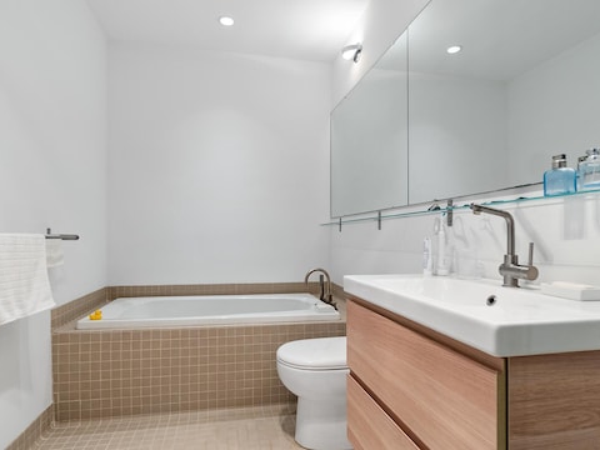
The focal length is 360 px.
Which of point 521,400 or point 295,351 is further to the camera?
point 295,351

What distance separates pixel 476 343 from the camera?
61 cm

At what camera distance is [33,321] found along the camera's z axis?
67.5 inches

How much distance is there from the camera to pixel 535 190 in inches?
44.9

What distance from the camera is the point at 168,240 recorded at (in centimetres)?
285

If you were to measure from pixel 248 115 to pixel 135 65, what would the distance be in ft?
3.10

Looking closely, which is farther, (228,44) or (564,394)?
(228,44)

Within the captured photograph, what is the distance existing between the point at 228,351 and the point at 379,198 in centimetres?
129

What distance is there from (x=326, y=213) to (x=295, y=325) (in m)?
1.24

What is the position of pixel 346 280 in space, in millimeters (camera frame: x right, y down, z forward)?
(163, 195, 1267)

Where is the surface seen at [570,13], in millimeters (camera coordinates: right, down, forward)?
(768, -602, 1039)

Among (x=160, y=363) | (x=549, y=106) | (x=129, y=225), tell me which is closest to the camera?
(x=549, y=106)

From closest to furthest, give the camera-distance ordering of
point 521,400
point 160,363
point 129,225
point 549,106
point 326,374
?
point 521,400, point 549,106, point 326,374, point 160,363, point 129,225

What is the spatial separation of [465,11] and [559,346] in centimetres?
140

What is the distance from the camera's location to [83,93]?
7.59 ft

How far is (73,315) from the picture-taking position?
2.16m

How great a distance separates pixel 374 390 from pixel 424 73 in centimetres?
146

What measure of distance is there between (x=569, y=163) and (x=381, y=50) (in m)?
1.48

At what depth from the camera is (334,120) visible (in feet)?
9.95

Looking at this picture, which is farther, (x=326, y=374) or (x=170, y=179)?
(x=170, y=179)

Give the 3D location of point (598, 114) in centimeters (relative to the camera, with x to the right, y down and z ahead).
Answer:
(78, -29, 96)

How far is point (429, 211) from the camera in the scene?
1589 millimetres

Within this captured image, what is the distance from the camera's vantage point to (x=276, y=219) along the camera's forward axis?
9.97 ft
